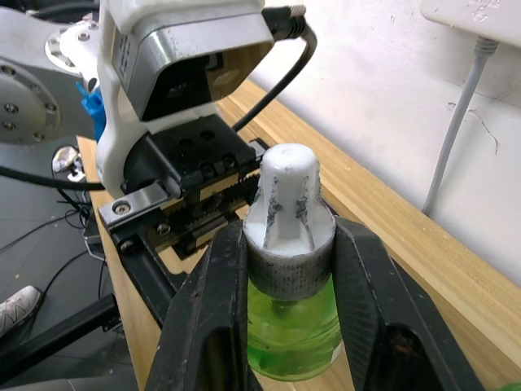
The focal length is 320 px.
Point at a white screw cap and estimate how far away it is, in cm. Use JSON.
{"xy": [290, 226], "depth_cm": 8.1}
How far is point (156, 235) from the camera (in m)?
0.126
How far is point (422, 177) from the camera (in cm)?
32.5
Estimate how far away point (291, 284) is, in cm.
8.6
